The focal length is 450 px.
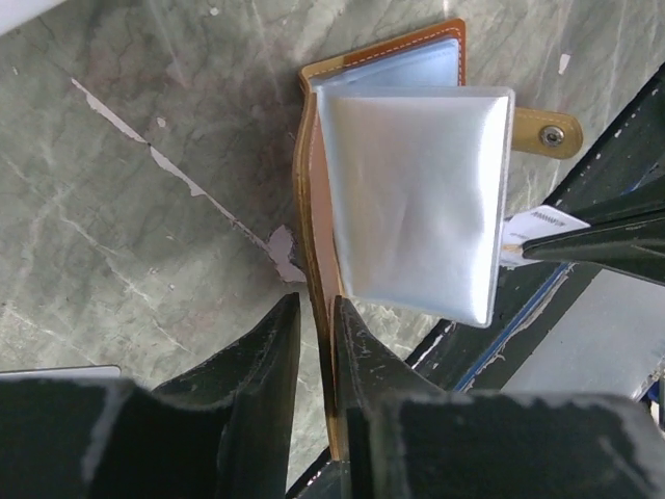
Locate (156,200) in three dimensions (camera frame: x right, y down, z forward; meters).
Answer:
(-0.058, -0.016, 0.148)

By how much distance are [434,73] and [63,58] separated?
126 millimetres

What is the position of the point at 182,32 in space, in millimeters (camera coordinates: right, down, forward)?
(-44, -63, 131)

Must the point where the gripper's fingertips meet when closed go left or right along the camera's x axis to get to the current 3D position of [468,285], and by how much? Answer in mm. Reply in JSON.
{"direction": "right", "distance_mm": 53}

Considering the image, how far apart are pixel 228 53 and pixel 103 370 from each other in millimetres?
120

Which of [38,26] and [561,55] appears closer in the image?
[38,26]

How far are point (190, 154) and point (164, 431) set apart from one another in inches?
4.76

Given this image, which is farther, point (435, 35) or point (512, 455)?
point (435, 35)

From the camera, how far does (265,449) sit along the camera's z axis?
76 millimetres

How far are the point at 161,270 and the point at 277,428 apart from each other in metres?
0.089

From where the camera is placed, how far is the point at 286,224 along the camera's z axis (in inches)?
7.10

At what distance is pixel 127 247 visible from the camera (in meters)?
0.149

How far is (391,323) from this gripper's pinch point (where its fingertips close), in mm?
107

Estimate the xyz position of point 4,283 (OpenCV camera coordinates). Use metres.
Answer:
(-0.098, 0.010, 0.134)

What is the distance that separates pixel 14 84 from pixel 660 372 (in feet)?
2.659

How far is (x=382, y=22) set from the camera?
0.165 meters

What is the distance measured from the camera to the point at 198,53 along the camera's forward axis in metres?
0.136

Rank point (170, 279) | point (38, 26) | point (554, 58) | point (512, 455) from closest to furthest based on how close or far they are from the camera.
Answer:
point (512, 455) < point (38, 26) < point (170, 279) < point (554, 58)

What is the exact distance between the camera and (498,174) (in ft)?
0.456

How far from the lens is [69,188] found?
0.132 meters

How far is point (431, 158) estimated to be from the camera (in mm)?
141

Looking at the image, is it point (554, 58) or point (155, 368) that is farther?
point (554, 58)

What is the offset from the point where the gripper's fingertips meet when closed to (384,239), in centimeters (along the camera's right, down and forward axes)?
(2.4, -2.2, 1.0)

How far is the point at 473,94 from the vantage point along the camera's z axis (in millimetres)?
133

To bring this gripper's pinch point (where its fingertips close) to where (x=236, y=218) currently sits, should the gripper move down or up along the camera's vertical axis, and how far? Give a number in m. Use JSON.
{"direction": "up", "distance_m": 0.030}

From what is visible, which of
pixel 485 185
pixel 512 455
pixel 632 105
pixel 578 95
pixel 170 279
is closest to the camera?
pixel 512 455

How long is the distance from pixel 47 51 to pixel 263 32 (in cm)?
6.1
